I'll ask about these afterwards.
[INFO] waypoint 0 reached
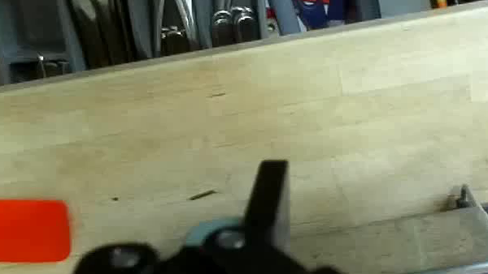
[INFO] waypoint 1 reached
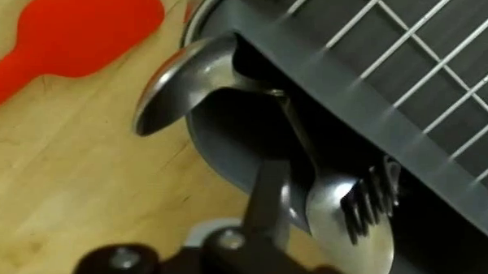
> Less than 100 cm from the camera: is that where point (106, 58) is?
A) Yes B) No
A) Yes
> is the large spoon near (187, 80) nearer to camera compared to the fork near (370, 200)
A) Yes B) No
A) Yes
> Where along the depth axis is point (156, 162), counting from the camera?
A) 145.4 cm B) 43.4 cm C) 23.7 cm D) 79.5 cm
B) 43.4 cm
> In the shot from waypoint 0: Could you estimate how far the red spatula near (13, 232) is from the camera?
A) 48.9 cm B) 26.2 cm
A) 48.9 cm
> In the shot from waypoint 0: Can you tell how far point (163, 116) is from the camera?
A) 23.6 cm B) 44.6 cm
B) 44.6 cm
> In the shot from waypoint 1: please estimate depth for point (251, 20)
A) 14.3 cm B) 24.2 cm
B) 24.2 cm
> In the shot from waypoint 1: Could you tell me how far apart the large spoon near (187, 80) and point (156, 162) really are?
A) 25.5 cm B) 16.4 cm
A) 25.5 cm
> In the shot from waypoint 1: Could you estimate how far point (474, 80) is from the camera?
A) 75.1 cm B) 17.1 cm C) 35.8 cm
C) 35.8 cm
